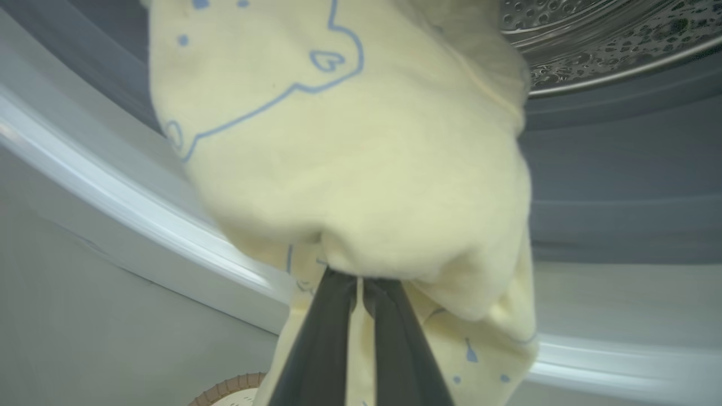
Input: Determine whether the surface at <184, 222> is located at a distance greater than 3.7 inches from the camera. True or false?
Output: True
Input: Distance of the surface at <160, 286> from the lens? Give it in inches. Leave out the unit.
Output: 13.5
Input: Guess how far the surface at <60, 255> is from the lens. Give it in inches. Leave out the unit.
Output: 13.3
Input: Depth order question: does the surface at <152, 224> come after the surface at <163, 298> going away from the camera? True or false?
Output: False
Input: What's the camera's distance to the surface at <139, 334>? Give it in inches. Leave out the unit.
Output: 12.4
